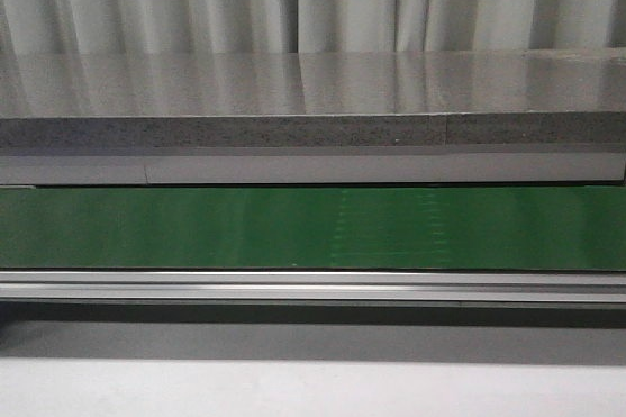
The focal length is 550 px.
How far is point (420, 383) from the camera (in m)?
0.356
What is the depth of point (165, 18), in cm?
124.0
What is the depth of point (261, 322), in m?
0.423
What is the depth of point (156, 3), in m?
1.218
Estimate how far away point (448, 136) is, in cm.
65.1
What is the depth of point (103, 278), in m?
0.373
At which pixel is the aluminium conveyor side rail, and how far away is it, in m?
(283, 287), 0.367 m
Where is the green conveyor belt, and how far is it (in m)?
(574, 228), 0.404 m
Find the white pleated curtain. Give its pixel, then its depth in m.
(43, 11), 1.270 m
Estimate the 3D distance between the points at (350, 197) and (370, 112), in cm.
20.8
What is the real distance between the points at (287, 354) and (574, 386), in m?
0.190
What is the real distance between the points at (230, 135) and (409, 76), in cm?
67.7
